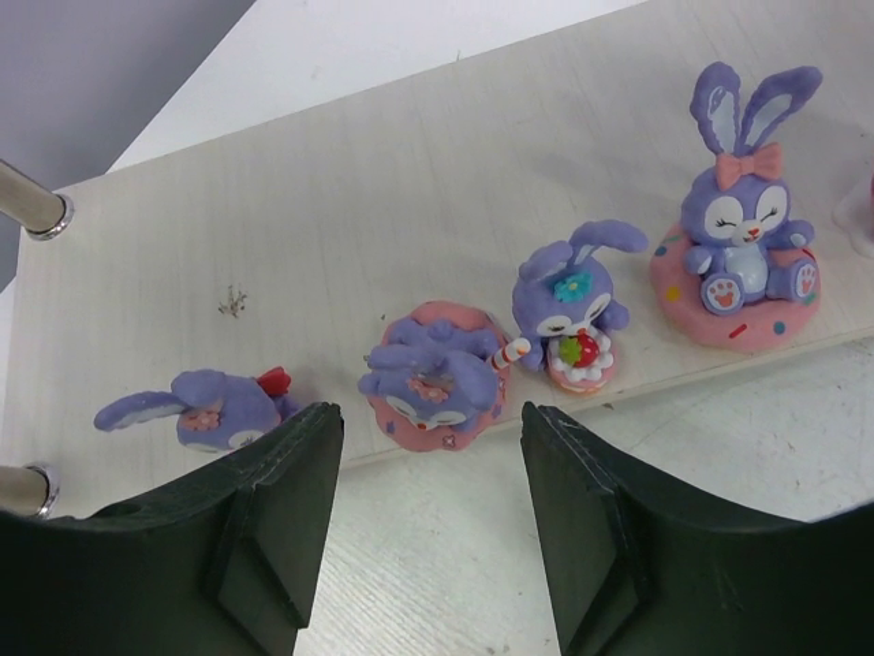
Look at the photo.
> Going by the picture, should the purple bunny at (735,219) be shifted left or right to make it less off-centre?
left
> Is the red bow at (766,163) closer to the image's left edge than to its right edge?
no
